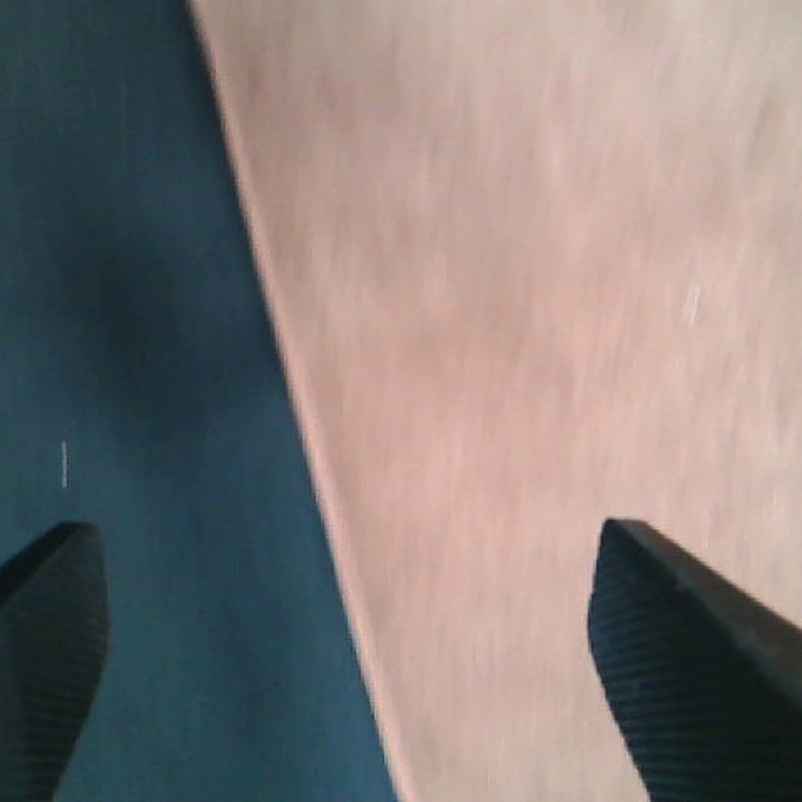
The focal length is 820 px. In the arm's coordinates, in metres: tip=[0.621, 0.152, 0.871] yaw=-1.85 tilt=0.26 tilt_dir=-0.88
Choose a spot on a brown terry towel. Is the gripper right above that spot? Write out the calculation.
Brown terry towel: at (570, 238)
Where the gripper would land: (273, 397)
Error right in the image: about 0.096 m
Error up in the image: about 0.051 m
Image right, in the arm's axes = (cos(yaw), sin(yaw)) = (cos(-1.85), sin(-1.85)) = (-0.276, -0.961)
Image up, in the arm's axes = (-sin(yaw), cos(yaw)) = (0.961, -0.276)
Move = error right * image right + error up * image up = 0.096 * (-0.276, -0.961) + 0.051 * (0.961, -0.276) = (0.023, -0.106) m
New position = tip + move = (0.621, 0.152) + (0.023, -0.106) = (0.644, 0.046) m
Distance to move = sqrt(0.023^2 + (-0.106)^2) = 0.108 m
Lined up (within 0.02 m)? 0.108 >= 0.02, so no
